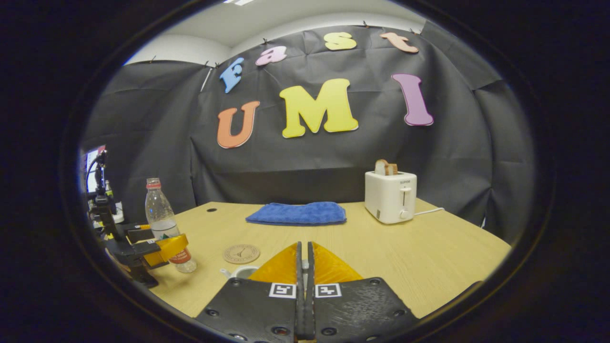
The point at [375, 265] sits 8.6 in from the camera.
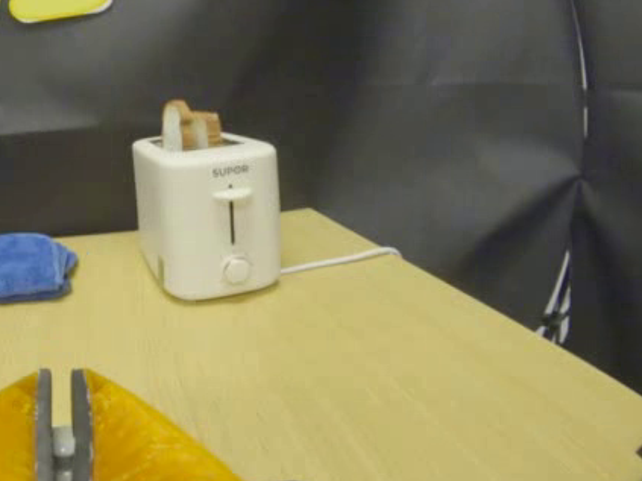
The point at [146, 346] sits 14.9 in from the camera.
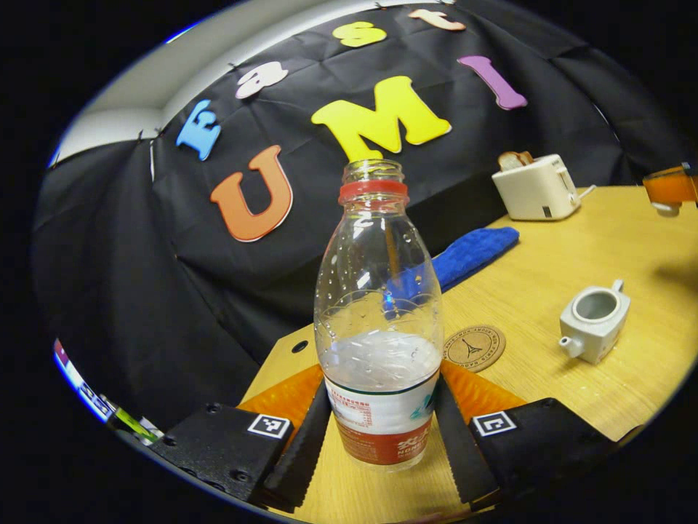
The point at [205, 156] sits 25.6 in from the camera.
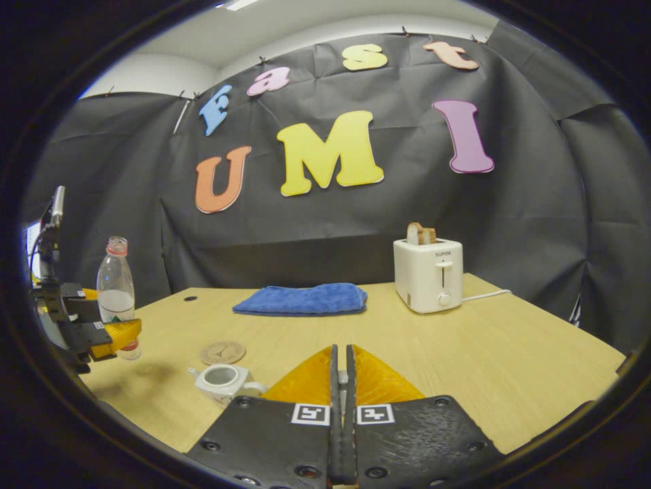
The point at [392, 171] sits 23.1 in from the camera.
